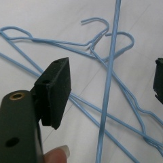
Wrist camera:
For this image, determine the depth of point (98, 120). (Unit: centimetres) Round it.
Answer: 23
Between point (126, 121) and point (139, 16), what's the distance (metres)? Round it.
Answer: 0.27
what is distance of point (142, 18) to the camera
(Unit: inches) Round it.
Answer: 14
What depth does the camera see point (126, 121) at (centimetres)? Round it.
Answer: 23
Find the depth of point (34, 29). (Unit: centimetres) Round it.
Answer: 32
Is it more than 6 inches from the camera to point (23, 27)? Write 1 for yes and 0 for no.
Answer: 1
